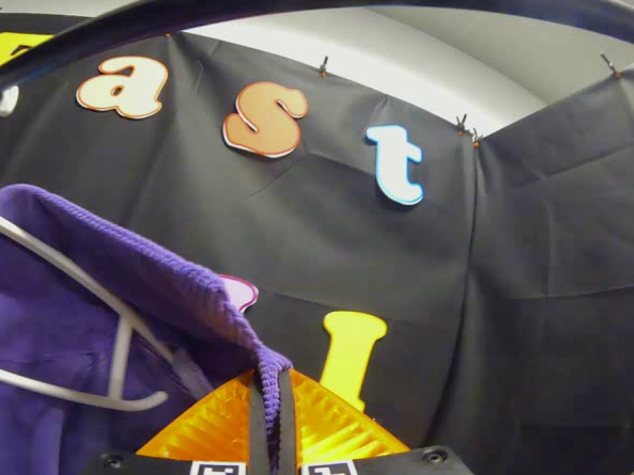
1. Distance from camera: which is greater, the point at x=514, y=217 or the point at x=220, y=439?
The point at x=514, y=217.
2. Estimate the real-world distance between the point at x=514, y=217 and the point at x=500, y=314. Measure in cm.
Around 32.3 cm.
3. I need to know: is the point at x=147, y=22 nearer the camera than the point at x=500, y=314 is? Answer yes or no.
Yes.
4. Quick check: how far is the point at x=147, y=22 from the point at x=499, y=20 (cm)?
Around 230.6 cm.
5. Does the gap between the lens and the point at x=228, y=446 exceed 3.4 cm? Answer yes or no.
Yes.
